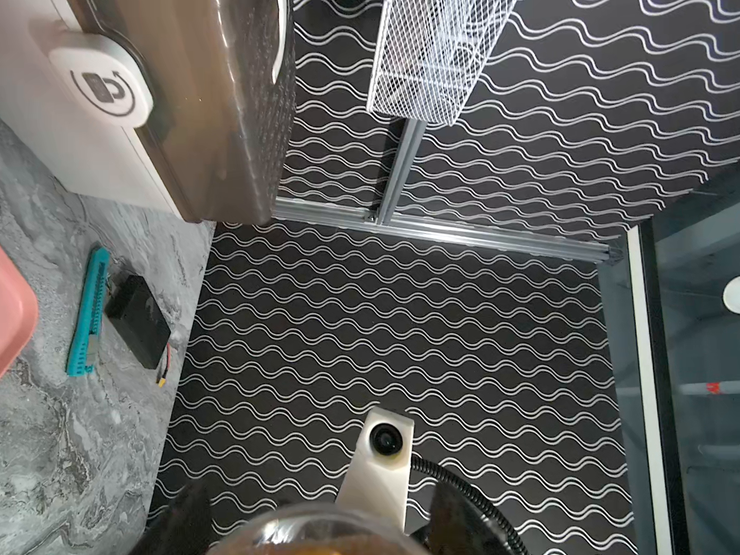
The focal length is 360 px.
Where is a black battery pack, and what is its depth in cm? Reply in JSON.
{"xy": [133, 310], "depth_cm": 48.1}
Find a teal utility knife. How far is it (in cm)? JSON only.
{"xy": [83, 352], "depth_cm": 41.2}
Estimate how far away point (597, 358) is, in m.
0.799
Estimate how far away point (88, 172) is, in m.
0.322
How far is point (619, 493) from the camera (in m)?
0.704
